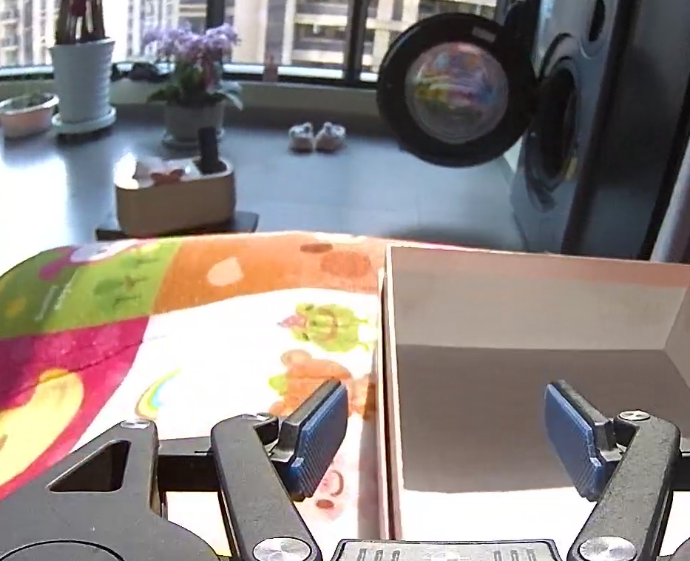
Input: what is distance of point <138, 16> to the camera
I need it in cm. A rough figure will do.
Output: 236 cm
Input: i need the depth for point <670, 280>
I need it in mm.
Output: 288 mm
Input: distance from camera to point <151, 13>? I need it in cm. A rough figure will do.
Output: 236 cm
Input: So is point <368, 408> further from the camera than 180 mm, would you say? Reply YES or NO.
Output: YES
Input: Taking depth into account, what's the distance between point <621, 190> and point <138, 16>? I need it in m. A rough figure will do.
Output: 2.35 m
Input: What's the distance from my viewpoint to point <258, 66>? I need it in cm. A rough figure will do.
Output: 251 cm
